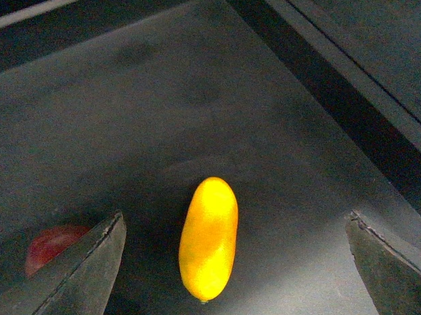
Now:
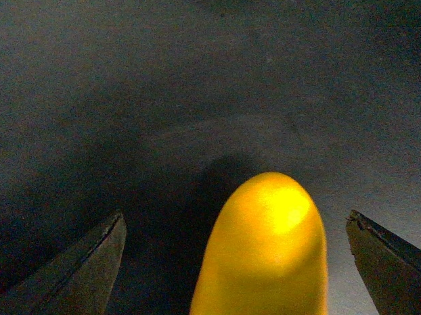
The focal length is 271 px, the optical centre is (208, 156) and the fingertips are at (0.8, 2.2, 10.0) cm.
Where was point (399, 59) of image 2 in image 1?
[287, 125]
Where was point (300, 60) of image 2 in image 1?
[237, 127]
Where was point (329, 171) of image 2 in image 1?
[250, 180]
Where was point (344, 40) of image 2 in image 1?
[260, 115]
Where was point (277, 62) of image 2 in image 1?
[225, 129]
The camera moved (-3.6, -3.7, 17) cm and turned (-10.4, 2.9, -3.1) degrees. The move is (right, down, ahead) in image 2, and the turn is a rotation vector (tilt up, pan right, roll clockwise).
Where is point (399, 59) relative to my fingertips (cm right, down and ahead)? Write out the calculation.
Match in image 1: (287, 125)
Lens distortion: small
Corrected for the turn = (287, 125) rotated by (10.4, -2.9, 3.1) degrees = (278, 78)
Disparity in x = 278 - 399 = -121 px
Pixels from centre = 278 - 208 = 70 px
Depth = (focal length · move right - pixels from centre · move ahead) / disparity = (271 · (-3.6) - 70 · 17) / (-121) = (-975.6 - 1190) / (-121) = -2165.6 / (-121) = 17.9 cm
Right of the camera ≈ 12.8 cm
Down from the camera ≈ -6.5 cm
Offset = (right, down, depth) - fingertips = (12.8, -6.5, 17.9) - (0.8, 2.2, 10.0) = (12.0, -8.7, 7.9) cm
Between the fingers? no
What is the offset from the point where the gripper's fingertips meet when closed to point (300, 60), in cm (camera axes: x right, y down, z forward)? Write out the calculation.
Match in image 1: (237, 127)
Lens distortion: small
Corrected for the turn = (237, 127) rotated by (10.4, -2.9, 3.1) degrees = (227, 77)
Disparity in x = 227 - 300 = -73 px
Pixels from centre = 227 - 208 = 19 px
Depth = (focal length · move right - pixels from centre · move ahead) / disparity = (271 · (-3.6) - 19 · 17) / (-73) = (-975.6 - 323) / (-73) = -1298.6 / (-73) = 17.8 cm
Right of the camera ≈ 6.2 cm
Down from the camera ≈ -6.4 cm
Offset = (right, down, depth) - fingertips = (6.2, -6.4, 17.8) - (0.8, 2.2, 10.0) = (5.4, -8.6, 7.8) cm
Between the fingers? no
